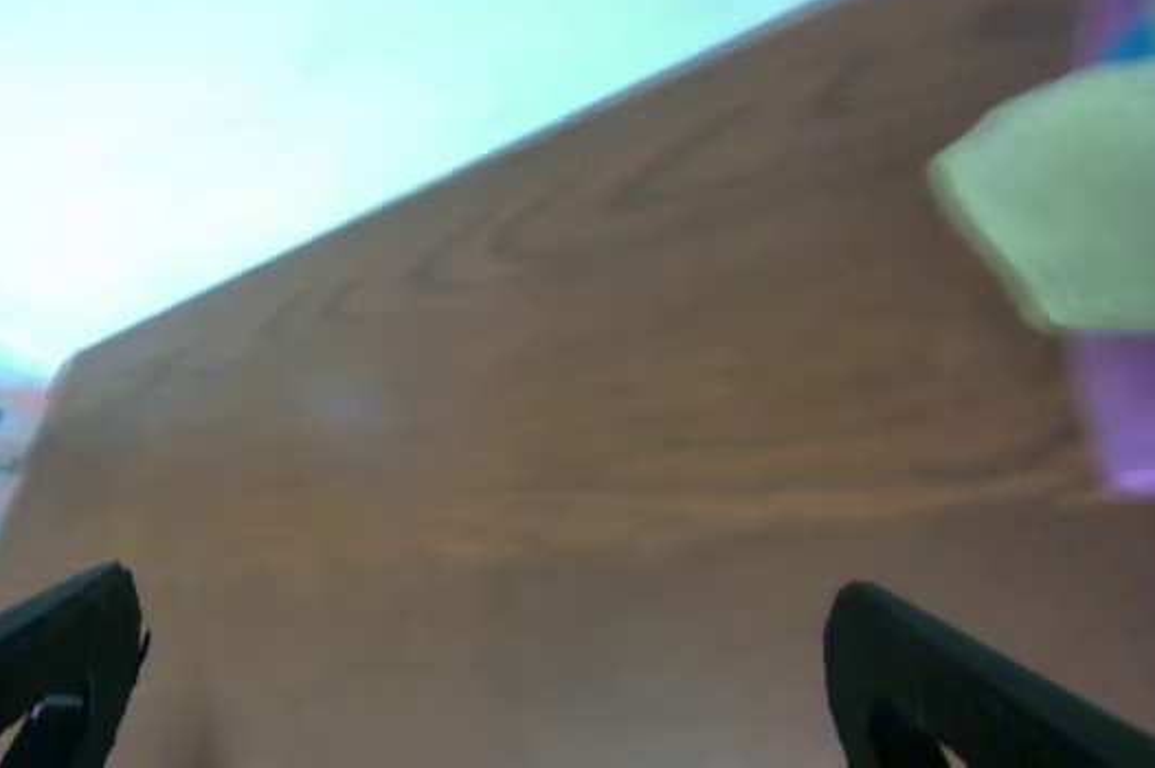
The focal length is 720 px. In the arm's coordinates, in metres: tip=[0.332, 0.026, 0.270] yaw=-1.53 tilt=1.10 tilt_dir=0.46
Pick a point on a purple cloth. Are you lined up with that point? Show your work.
Purple cloth: at (1136, 426)
Where the gripper would land if it went straight down: (911, 733)
Offset right in the image ≈ 0.106 m
Offset up in the image ≈ 0.101 m
Image right, in the arm's axes = (cos(yaw), sin(yaw)) = (cos(-1.53), sin(-1.53)) = (0.041, -0.999)
Image up, in the arm's axes = (-sin(yaw), cos(yaw)) = (0.999, 0.041)
Move = offset right · image right + offset up · image up = 0.106 · (0.041, -0.999) + 0.101 · (0.999, 0.041) = (0.105, -0.102) m
Goal = tip + move = (0.332, 0.026) + (0.105, -0.102) = (0.437, -0.076) m
Length of the move = √(0.105² + (-0.102)²) = 0.146 m
Lined up (within 0.02 m)? 0.146 ≥ 0.02, so no
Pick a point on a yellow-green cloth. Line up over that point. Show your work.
Yellow-green cloth: at (1081, 198)
Where the gripper would land if it went straight down: (911, 733)
Offset right in the image ≈ 0.126 m
Offset up in the image ≈ 0.207 m
Image right, in the arm's axes = (cos(yaw), sin(yaw)) = (cos(-1.53), sin(-1.53)) = (0.041, -0.999)
Image up, in the arm's axes = (-sin(yaw), cos(yaw)) = (0.999, 0.041)
Move = offset right · image right + offset up · image up = 0.126 · (0.041, -0.999) + 0.207 · (0.999, 0.041) = (0.212, -0.117) m
Goal = tip + move = (0.332, 0.026) + (0.212, -0.117) = (0.544, -0.091) m
Length of the move = √(0.212² + (-0.117)²) = 0.242 m
Lined up already (within 0.02 m)? 0.242 ≥ 0.02, so no
